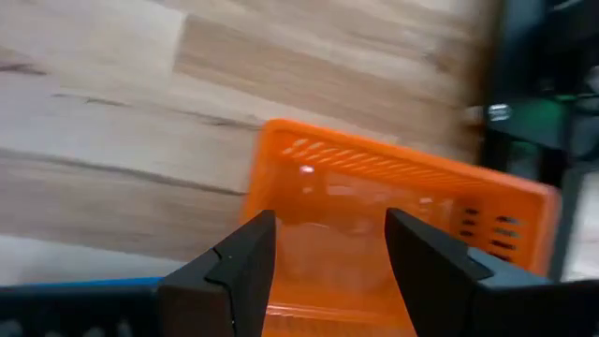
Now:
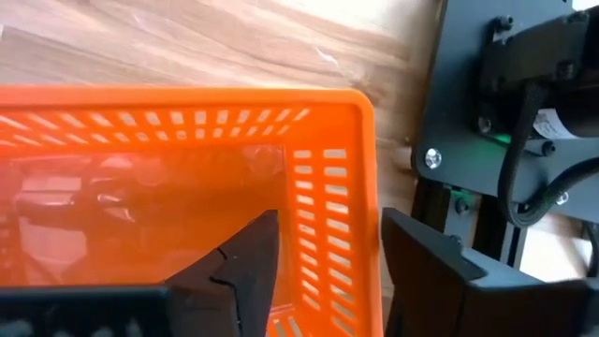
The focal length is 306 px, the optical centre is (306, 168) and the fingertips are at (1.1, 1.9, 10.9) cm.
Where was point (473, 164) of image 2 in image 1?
[536, 119]
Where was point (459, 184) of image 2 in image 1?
[522, 136]
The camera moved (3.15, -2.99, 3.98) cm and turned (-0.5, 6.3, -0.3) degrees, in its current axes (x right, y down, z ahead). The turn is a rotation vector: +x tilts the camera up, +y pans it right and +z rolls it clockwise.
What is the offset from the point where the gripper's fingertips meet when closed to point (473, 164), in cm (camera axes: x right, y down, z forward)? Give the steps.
Match in image 1: (536, 119)
Lens distortion: small
Corrected for the turn = (536, 119) rotated by (0.5, -6.3, 0.3) degrees = (488, 121)
Parallax in y = 121 - 164 = -43 px
Pixels from centre = 121 - 168 = -47 px
Depth = (focal length * move down - pixels from centre * move ahead) / parallax = (306 * (-2.99) - (-47) * 3.98) / (-43) = (-914.94 - (-187.06)) / (-43) = -727.88 / (-43) = 16.9 cm
Right of the camera = (x - centre x) * depth / focal length = (473 - 306) * 16.9 / 306 = 9.2 cm
Down from the camera = (y - centre y) * depth / focal length = (164 - 168) * 16.9 / 306 = -0.2 cm
From the fingertips = (right, down, depth) - fingertips = (9.2, -0.2, 16.9) - (1.1, 1.9, 10.9) = (8.1, -2.1, 6.0) cm
Is that point where the fingertips would close? no
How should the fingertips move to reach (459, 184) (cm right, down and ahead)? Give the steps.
Match in image 1: (522, 136)
Lens distortion: small
Corrected for the turn = (522, 136) rotated by (0.5, -6.3, 0.3) degrees = (475, 136)
Parallax in y = 136 - 184 = -48 px
Pixels from centre = 136 - 168 = -32 px
Depth = (focal length * move down - pixels from centre * move ahead) / parallax = (306 * (-2.99) - (-32) * 3.98) / (-48) = (-914.94 - (-127.36)) / (-48) = -787.58 / (-48) = 16.4 cm
Right of the camera = (x - centre x) * depth / focal length = (459 - 306) * 16.4 / 306 = 8.2 cm
Down from the camera = (y - centre y) * depth / focal length = (184 - 168) * 16.4 / 306 = 0.9 cm
From the fingertips = (right, down, depth) - fingertips = (8.2, 0.9, 16.4) - (1.1, 1.9, 10.9) = (7.1, -1.0, 5.5) cm
Is that point where the fingertips would close? no
